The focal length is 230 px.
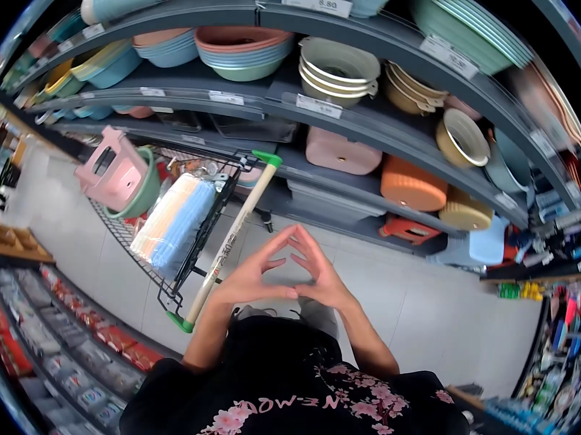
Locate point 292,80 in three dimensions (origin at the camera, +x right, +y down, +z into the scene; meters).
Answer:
(0.002, -0.359, 0.509)

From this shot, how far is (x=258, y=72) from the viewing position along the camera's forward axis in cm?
51.0

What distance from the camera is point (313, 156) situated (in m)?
0.797

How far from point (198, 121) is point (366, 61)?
2.225 ft

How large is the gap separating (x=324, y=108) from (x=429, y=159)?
30.1 cm

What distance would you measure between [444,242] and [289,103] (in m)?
1.194

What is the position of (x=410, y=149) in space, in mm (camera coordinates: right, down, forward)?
(299, -172, 484)

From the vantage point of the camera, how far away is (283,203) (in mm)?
1365

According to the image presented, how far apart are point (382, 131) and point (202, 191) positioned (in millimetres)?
563

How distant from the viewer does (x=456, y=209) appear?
70.8 cm

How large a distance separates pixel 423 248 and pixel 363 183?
0.788 meters

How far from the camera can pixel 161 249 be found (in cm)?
55.5

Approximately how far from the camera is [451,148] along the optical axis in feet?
1.478

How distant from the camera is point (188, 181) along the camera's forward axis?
2.270 feet

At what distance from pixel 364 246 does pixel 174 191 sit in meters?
1.205

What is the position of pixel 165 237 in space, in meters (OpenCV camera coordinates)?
(-0.366, 0.058, 0.585)

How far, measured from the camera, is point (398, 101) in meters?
0.472

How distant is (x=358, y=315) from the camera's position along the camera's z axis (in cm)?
36.1
